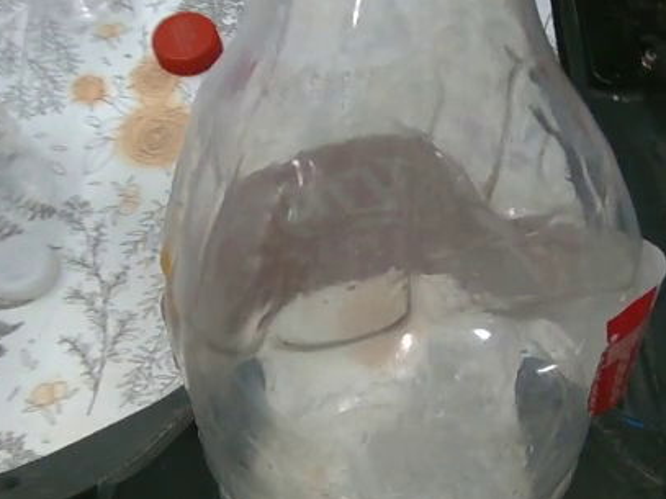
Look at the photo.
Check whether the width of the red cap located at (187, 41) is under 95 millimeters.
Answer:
Yep
